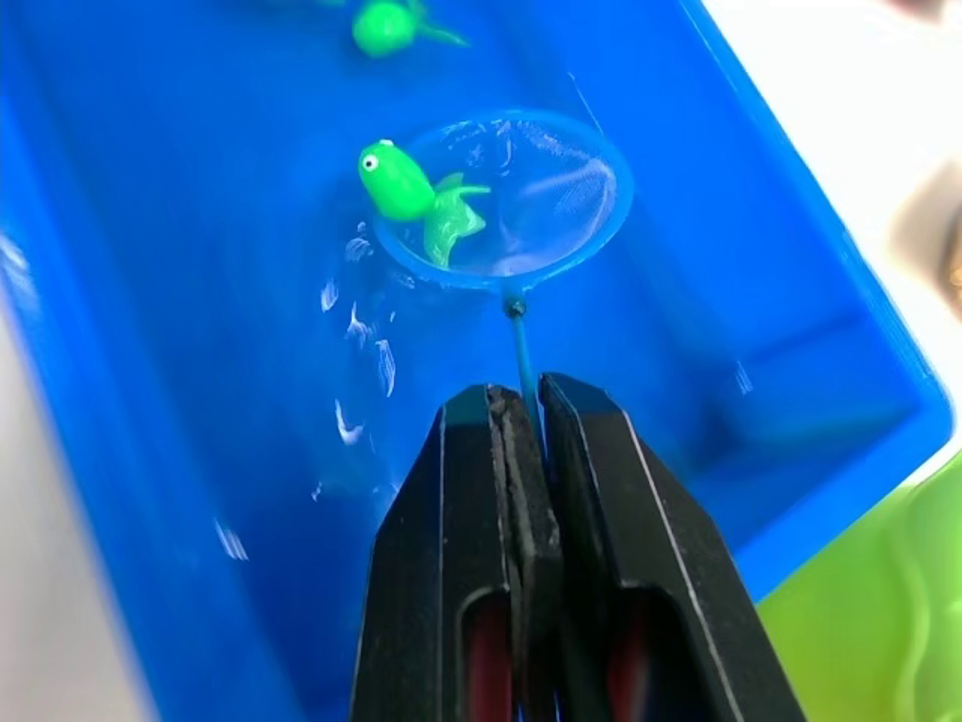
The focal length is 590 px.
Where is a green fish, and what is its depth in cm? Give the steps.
Position in the image: (396, 181)
Edge pixels: (373, 144), (470, 233)
Apparent span = sqrt((470 - 373)^2 + (233 - 144)^2) = 132 px
Physical span: about 3.7 cm
Depth = focal length * physical span / apparent span = 590 * 3.7 / 132 = 16.5 cm
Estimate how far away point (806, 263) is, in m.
0.174
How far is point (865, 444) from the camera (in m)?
0.157
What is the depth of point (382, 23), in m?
0.197
